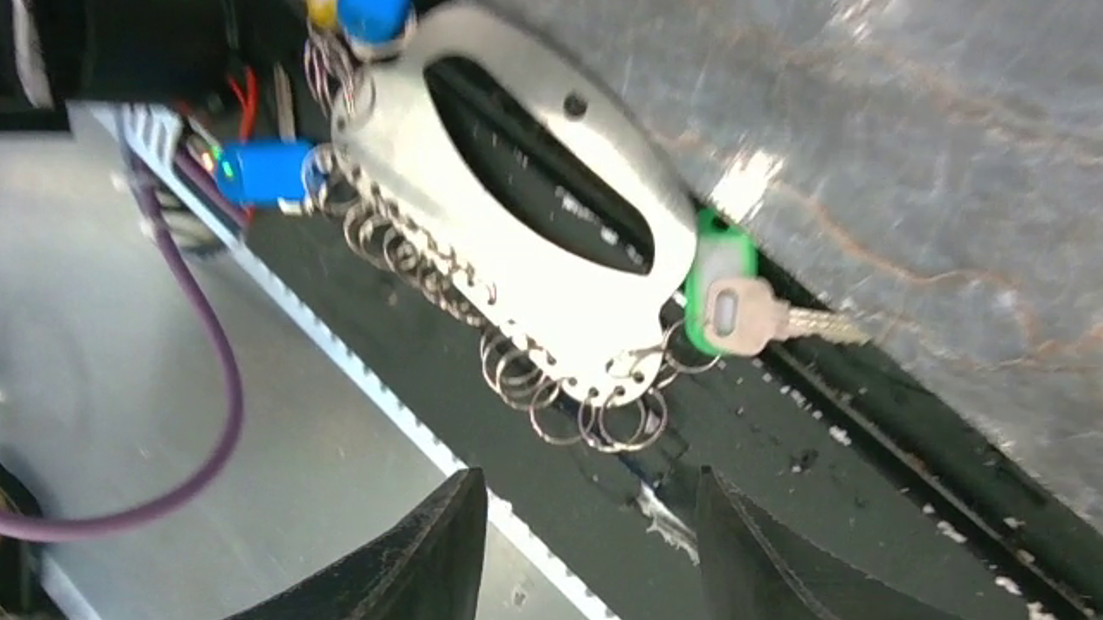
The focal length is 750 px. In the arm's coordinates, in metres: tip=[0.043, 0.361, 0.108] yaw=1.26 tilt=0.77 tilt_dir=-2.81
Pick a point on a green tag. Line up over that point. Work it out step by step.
Green tag: at (728, 260)
Spot straight below the gripper: (751, 374)
Offset right in the image ≈ -0.011 m
Offset up in the image ≈ 0.034 m
Image right, in the arm's axes = (cos(yaw), sin(yaw)) = (cos(1.26), sin(1.26)) = (0.306, 0.952)
Image up, in the arm's axes = (-sin(yaw), cos(yaw)) = (-0.952, 0.306)
Move = offset right · image right + offset up · image up = -0.011 · (0.306, 0.952) + 0.034 · (-0.952, 0.306) = (-0.036, 0.000) m
Target = tip + move = (0.043, 0.361) + (-0.036, 0.000) = (0.007, 0.361) m
Distance to move = √((-0.036)² + 0.000²) = 0.036 m
Lined up already (within 0.02 m)? 0.036 ≥ 0.02, so no
